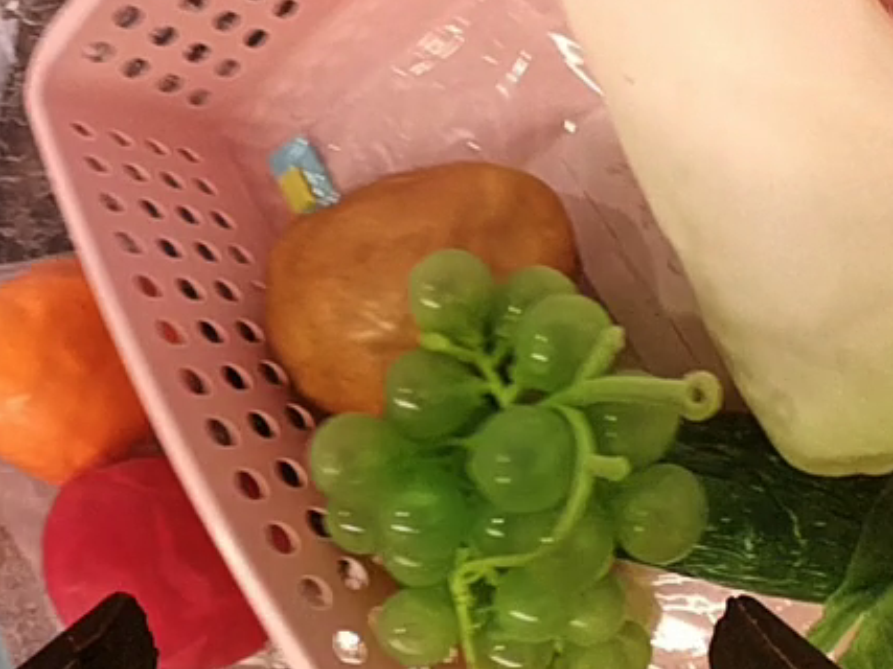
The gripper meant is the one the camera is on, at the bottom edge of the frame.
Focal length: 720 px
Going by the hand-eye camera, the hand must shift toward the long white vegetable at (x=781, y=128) up.
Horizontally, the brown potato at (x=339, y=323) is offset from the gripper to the left.
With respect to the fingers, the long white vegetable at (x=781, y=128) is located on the right.
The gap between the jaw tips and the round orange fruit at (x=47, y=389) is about fifteen centimetres.
